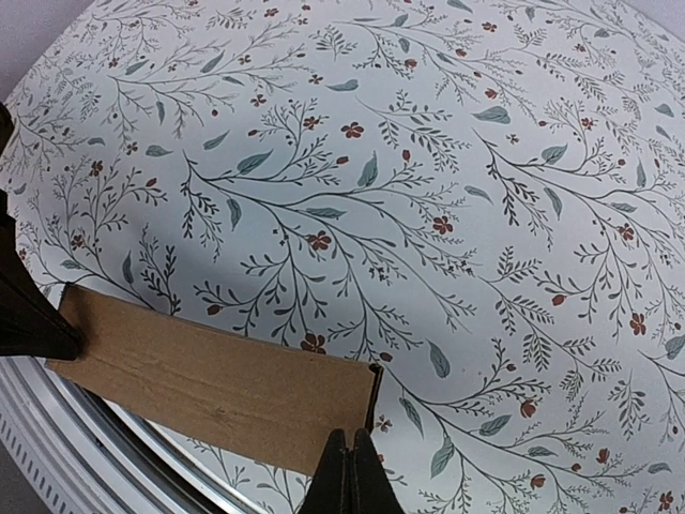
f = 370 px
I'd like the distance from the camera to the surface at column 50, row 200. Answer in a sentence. It's about 11.7 inches away.
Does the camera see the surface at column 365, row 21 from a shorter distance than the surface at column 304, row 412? no
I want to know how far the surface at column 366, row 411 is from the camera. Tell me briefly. Somewhere near 5.4 inches.
